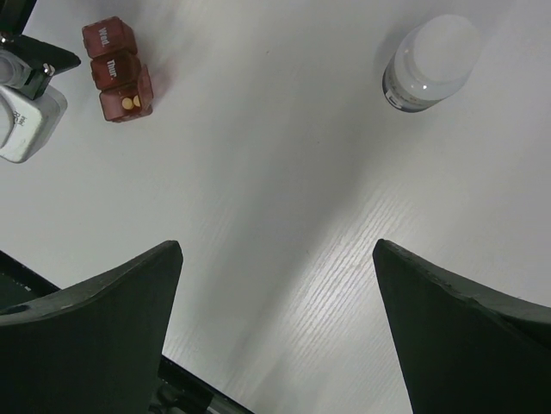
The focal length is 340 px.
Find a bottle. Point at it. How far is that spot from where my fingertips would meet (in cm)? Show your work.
Where the fingertips would meet: pixel (276, 247), depth ≈ 14.9 cm
Bottle: pixel (433, 62), depth ≈ 20.0 cm
Forward = object depth − fingertip depth = 20.0 − 14.9 = 5.1 cm
Right of the fingertips ≈ 9.4 cm
Down from the fingertips ≈ -10.5 cm
Straight-line distance = √(forward² + right² + down²) = √(5.1² + 9.4² + (-10.5)²) = 15.0 cm
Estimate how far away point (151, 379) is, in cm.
11.7
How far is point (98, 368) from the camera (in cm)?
8.3
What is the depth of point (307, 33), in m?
0.289
